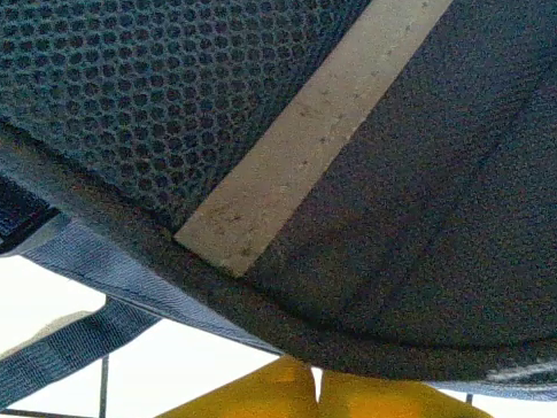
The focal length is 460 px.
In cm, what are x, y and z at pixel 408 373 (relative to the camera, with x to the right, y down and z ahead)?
(2.0, 2.5, 6.8)

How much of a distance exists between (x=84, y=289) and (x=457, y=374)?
8.71 inches

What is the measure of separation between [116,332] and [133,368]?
0.073 ft

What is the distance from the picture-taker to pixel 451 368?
0.219 feet

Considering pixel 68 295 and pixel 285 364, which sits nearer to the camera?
pixel 285 364

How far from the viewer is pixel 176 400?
251 millimetres

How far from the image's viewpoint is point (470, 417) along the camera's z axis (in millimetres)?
62

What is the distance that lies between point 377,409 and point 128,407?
222mm

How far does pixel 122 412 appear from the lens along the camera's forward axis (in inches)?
9.99

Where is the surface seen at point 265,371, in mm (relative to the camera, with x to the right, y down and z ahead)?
(-2, 29, 81)

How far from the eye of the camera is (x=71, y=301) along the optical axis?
0.809 feet

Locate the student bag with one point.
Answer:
(422, 136)

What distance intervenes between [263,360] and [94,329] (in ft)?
0.300

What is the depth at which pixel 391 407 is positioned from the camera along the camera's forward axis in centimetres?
6.9

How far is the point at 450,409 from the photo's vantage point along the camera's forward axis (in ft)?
0.214

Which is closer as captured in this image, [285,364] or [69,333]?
[285,364]

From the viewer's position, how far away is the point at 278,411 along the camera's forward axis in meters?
0.070
